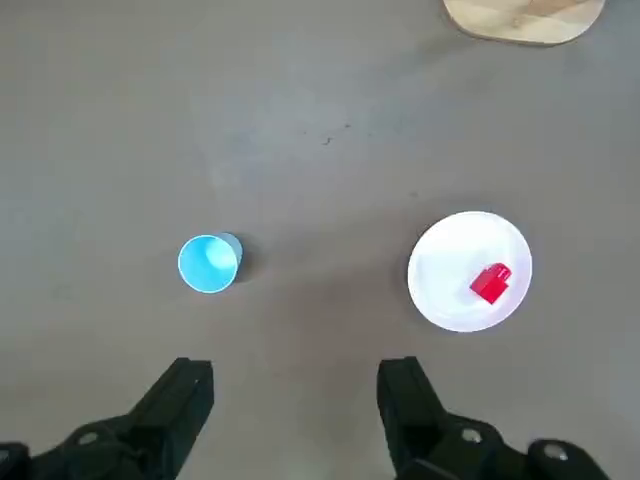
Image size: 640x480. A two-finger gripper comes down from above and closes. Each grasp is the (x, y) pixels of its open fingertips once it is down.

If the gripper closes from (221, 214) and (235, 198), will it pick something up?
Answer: No

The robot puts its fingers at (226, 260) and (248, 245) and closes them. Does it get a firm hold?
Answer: Yes

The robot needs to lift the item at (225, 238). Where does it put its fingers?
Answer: [[228, 258], [240, 237]]

